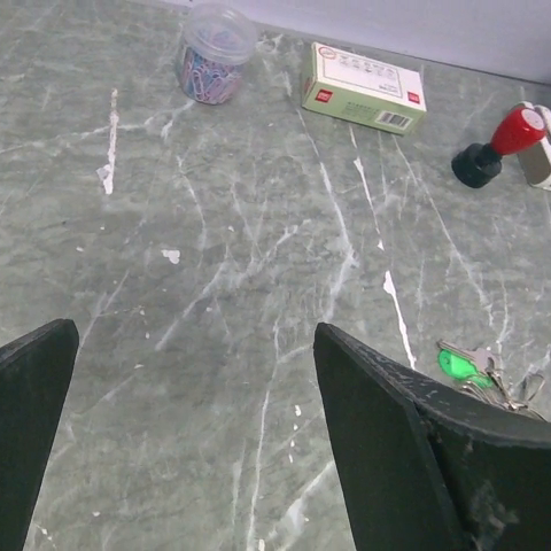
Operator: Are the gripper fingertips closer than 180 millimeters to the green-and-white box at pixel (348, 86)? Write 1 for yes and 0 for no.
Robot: 0
